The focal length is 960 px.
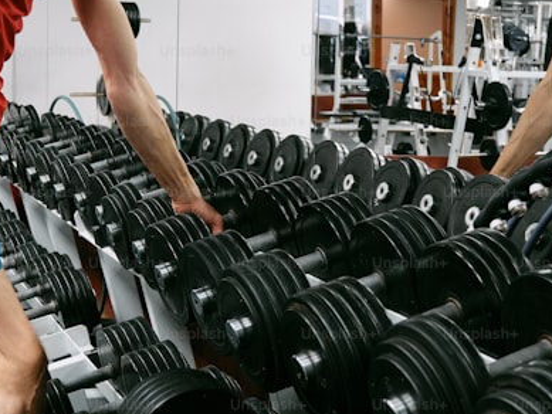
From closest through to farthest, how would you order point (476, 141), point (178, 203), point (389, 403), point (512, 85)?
1. point (389, 403)
2. point (178, 203)
3. point (512, 85)
4. point (476, 141)

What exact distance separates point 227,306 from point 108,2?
2.25 feet

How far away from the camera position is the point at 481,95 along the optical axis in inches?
127

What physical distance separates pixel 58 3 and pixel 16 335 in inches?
190

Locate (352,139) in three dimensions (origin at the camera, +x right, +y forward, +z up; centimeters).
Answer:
(43, 540, 38)

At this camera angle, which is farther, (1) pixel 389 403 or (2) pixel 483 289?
(2) pixel 483 289

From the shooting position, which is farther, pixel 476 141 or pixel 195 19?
pixel 195 19

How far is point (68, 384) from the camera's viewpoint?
2579 millimetres

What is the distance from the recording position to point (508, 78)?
2.90 metres

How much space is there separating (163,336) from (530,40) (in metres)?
1.40

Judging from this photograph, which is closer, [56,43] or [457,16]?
[457,16]

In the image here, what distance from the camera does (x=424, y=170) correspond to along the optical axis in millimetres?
2606

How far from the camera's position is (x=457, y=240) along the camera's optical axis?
179 centimetres

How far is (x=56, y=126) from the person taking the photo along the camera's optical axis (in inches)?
185

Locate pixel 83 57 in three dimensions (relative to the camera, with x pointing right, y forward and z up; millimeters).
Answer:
(-1266, 6289, 981)

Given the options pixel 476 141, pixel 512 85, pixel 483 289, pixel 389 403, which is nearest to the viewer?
pixel 389 403

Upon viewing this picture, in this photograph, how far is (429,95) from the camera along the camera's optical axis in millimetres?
3765

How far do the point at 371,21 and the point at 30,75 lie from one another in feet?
10.1

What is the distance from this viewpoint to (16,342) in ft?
5.60

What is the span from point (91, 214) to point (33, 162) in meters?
0.97

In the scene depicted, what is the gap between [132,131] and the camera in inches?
85.6

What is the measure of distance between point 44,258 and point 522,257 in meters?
2.29

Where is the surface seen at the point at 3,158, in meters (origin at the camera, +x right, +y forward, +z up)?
(-1.43, 5.01, 0.26)
